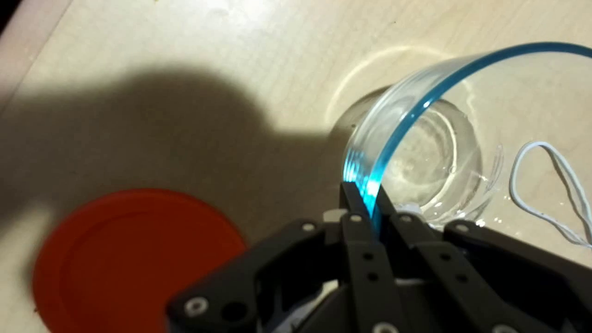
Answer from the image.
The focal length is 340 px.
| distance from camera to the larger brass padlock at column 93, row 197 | Not found |
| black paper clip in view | No |
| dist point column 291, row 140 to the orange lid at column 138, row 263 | 15 centimetres |
